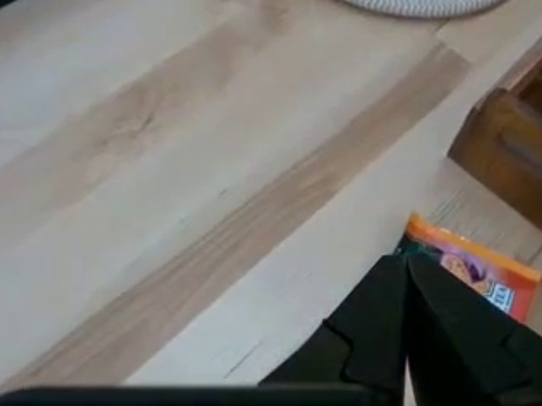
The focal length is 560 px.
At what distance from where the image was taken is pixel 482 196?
0.977ft

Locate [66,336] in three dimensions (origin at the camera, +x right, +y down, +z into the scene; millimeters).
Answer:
(-92, 61, 271)

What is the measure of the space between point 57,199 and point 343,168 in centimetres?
14.9

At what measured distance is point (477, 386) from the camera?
0.193ft

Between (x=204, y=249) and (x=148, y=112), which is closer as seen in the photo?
(x=204, y=249)

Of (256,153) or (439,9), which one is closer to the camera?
(256,153)

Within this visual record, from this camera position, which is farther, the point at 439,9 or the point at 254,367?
the point at 439,9

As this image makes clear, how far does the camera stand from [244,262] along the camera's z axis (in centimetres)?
28.5

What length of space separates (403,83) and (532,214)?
0.11m

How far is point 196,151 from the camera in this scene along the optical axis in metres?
0.31

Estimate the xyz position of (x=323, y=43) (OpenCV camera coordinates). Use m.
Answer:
(0.033, -0.100, 0.345)

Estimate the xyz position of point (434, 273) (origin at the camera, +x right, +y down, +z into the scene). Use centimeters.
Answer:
(2.8, 1.2, 9.3)

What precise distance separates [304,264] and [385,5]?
0.593 feet

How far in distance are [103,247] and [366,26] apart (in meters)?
0.20

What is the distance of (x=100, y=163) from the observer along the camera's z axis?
31.0 centimetres

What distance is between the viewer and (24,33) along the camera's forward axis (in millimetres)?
348

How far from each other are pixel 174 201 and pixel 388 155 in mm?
119

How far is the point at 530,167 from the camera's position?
0.26 m

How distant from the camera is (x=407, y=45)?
344mm

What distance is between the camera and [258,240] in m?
0.29

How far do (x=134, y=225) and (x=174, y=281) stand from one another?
0.04 m

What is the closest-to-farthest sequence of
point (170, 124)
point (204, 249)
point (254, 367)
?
point (254, 367)
point (204, 249)
point (170, 124)

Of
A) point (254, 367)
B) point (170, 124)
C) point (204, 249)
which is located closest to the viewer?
point (254, 367)
